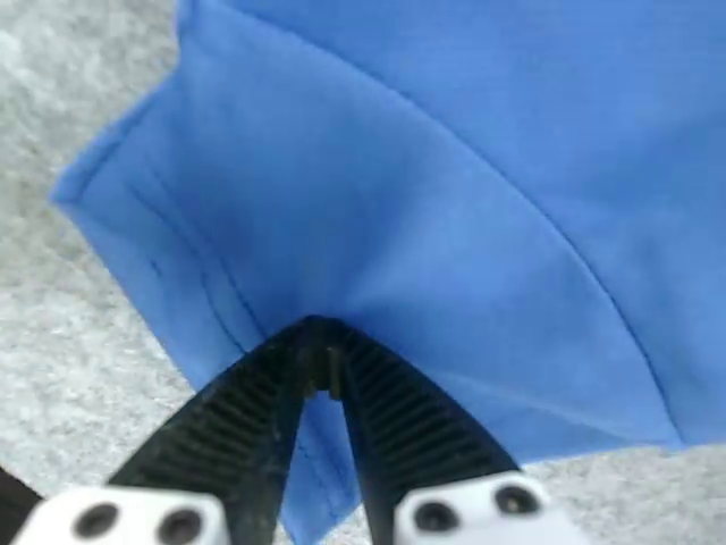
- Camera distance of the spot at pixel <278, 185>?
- 3.9 in
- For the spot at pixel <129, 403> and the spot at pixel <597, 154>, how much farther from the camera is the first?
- 2.0 in
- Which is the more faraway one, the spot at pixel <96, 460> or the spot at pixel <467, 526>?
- The spot at pixel <96, 460>
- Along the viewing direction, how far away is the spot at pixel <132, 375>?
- 5.4 in
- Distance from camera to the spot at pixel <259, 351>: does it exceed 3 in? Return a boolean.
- True
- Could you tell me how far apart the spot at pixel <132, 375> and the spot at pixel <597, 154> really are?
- 4.8 in
